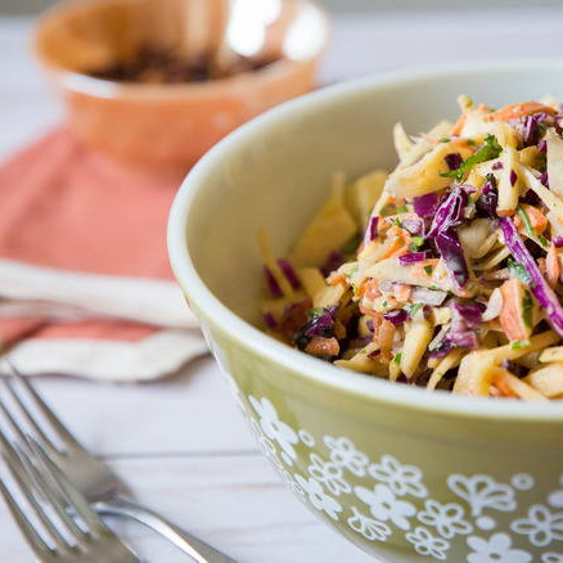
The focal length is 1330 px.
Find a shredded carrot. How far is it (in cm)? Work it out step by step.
Position in the image: (519, 111)
Endpoints: (487, 116), (554, 109)
Size in the image = √((554 − 487)² + (116 − 109)²) = 67 px
True size ≈ 2.0 cm
Distance from the camera = focal length × true size ÷ size in the image = 1330 × 2.0 ÷ 67 = 39.7 cm
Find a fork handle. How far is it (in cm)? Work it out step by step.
Position in the image: (163, 528)
Endpoints: (100, 500), (237, 562)
Size in the image = √((237 − 100)² + (562 − 500)²) = 150 px
True size ≈ 4.2 cm
Distance from the camera = focal length × true size ÷ size in the image = 1330 × 4.2 ÷ 150 = 37.2 cm
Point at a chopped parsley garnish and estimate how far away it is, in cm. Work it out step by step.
Position in the image: (477, 158)
Endpoints: (442, 176), (499, 143)
Size in the image = √((499 − 442)² + (176 − 143)²) = 66 px
True size ≈ 1.8 cm
Distance from the camera = focal length × true size ÷ size in the image = 1330 × 1.8 ÷ 66 = 36.3 cm
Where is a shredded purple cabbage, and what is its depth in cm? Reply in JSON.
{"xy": [545, 291], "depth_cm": 34.6}
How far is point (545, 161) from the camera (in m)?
0.374
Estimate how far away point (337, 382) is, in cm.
30.5
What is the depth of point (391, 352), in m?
0.369
